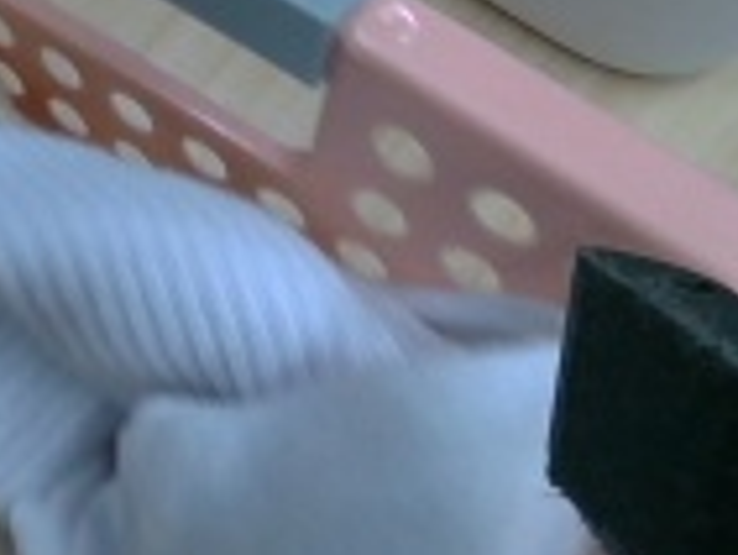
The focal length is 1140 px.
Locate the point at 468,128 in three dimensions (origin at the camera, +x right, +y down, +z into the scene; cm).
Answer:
(1.1, -1.8, 14.2)

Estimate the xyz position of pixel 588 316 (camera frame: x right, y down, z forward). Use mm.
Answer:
(17, 3, 99)

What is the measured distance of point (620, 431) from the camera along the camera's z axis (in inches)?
3.74

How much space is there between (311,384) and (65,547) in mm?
50

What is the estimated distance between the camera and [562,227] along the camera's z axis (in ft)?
0.479

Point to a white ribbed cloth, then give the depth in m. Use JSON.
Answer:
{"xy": [201, 384], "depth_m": 0.155}

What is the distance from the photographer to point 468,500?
12.5 cm

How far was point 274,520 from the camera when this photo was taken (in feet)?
0.472

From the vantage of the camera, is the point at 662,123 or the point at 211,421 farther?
the point at 662,123

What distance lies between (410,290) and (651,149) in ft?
0.152

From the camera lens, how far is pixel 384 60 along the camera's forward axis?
142 mm

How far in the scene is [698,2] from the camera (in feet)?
0.707

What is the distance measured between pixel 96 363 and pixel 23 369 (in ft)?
0.050

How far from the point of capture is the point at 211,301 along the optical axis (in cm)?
15.1

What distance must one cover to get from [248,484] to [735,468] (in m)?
0.077

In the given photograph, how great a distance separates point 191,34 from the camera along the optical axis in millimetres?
234

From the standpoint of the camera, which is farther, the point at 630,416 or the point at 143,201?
the point at 143,201

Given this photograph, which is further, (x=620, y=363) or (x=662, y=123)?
(x=662, y=123)
